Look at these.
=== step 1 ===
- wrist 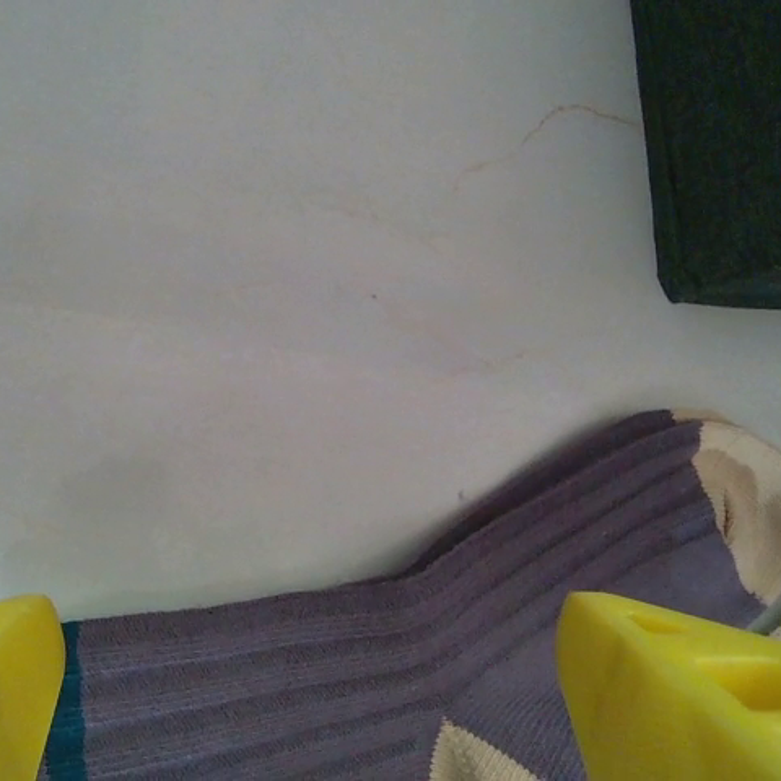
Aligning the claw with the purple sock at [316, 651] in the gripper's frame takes 0.3 cm right and 7.5 cm down.
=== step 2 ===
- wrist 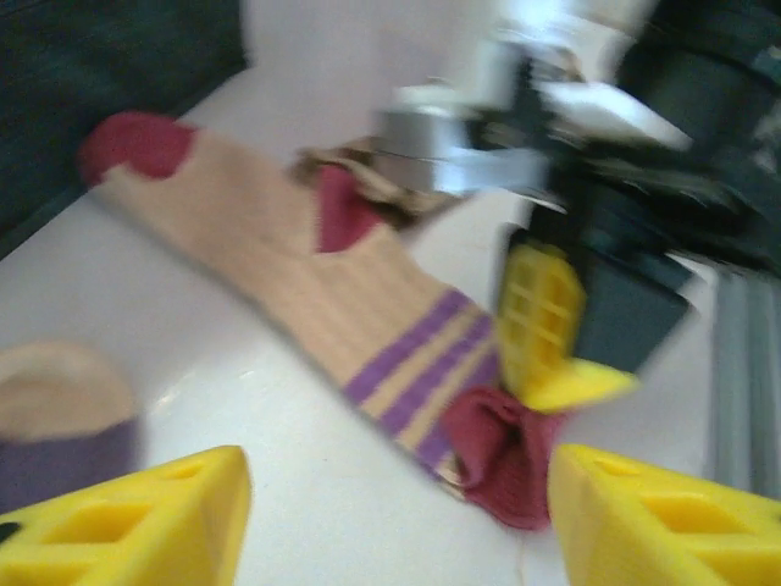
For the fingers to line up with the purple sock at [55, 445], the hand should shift 12.3 cm left.
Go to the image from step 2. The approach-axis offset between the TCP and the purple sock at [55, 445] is 6.0 cm.
